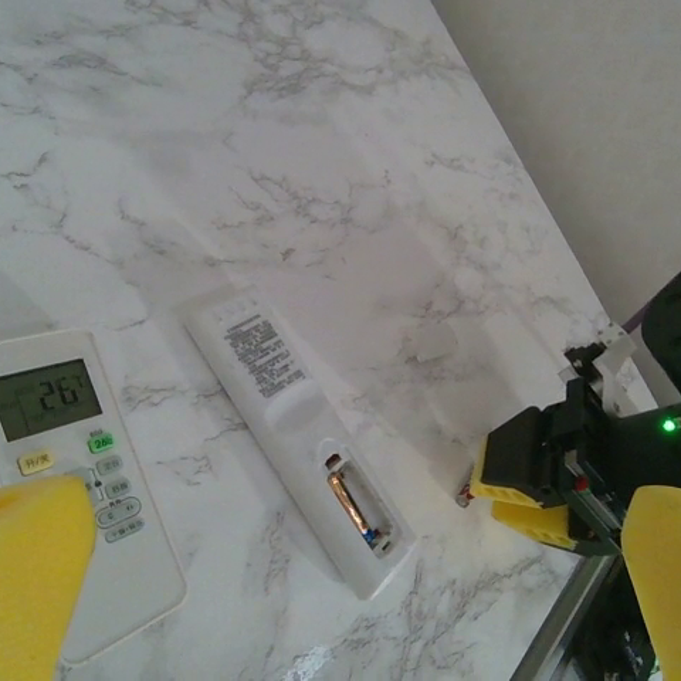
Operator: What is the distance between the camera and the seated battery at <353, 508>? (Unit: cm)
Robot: 30.1 cm
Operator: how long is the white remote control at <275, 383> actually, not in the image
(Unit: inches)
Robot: 7.1 in
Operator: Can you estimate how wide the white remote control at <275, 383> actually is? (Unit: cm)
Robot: 4.7 cm
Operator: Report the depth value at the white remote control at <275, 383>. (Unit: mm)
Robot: 301 mm
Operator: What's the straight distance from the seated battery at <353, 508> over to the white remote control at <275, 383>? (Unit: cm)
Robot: 8.0 cm
